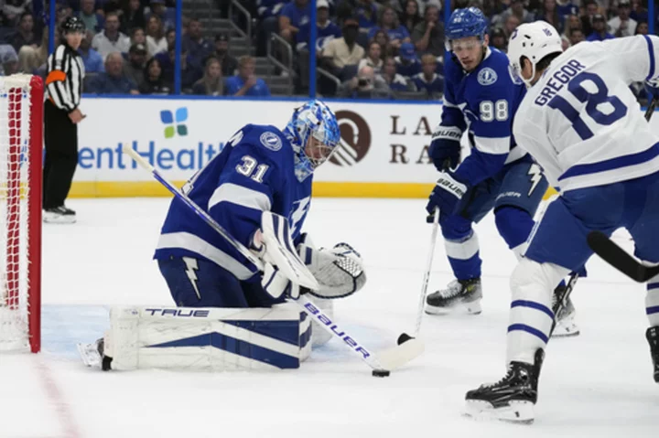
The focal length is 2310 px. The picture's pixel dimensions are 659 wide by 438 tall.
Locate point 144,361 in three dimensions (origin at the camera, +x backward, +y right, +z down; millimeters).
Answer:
(-6617, -532, 410)

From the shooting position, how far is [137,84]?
17.7 metres

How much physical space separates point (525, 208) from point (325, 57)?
35.6ft

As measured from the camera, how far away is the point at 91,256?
11.6 m

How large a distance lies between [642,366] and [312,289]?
127cm

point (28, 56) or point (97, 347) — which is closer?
point (97, 347)

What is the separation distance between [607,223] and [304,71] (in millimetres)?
13203

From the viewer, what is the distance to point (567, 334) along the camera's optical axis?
8.23 metres

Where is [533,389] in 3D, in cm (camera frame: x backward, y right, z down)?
(-570, 50, 42)

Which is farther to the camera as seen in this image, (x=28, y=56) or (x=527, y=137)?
(x=28, y=56)

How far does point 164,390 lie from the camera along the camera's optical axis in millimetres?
6191

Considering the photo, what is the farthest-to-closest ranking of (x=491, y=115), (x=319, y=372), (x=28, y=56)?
(x=28, y=56) > (x=491, y=115) > (x=319, y=372)

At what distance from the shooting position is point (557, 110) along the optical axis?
594 cm

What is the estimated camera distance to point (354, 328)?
326 inches

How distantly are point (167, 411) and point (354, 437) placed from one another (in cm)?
59

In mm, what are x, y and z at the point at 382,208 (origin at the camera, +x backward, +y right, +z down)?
(-17125, 391, -82)

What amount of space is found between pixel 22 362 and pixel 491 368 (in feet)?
4.74

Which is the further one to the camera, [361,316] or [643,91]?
[643,91]

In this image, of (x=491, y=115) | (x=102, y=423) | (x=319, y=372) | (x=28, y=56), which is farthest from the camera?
(x=28, y=56)

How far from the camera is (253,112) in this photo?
59.5ft

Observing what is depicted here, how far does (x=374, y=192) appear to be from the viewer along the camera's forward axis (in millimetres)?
18562

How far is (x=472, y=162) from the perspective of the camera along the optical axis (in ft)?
27.7

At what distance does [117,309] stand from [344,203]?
11092 mm
